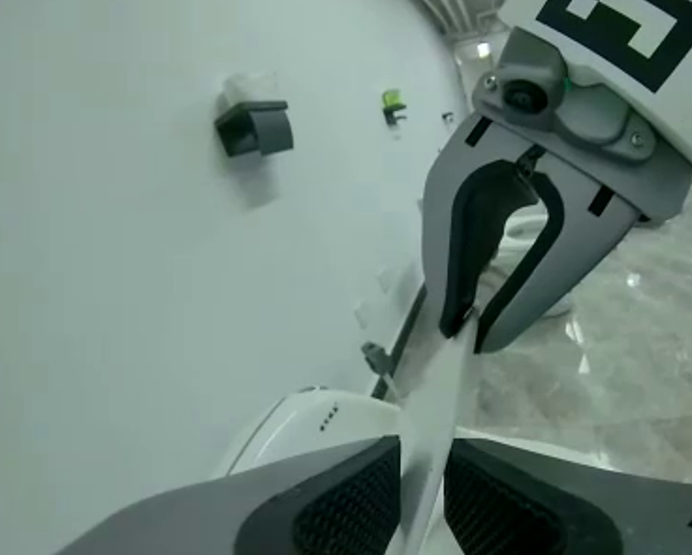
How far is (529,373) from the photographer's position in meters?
0.91

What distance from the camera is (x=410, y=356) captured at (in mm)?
1320

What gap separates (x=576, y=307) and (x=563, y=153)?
4.637 ft

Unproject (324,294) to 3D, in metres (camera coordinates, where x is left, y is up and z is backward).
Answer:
(0.073, -0.056, -0.969)

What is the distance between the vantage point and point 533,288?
0.10m

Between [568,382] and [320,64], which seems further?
[320,64]

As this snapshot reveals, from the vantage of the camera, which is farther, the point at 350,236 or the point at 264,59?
the point at 350,236

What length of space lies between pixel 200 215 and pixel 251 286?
8.26 inches

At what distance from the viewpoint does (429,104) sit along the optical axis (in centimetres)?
245.8

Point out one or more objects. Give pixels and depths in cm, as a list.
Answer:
- toilet lid [316, 420]: 40.6 cm

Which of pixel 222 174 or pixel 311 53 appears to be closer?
pixel 222 174

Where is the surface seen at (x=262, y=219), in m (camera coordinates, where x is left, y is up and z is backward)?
(0.231, 0.159, -0.791)

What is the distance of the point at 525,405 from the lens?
0.80 metres

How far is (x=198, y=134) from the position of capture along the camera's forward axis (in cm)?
64.4

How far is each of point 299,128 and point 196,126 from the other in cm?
40.0

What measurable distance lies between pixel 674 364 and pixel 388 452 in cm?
127.9

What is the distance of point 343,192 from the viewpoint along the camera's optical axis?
113.1cm

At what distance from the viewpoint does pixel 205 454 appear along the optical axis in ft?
1.80
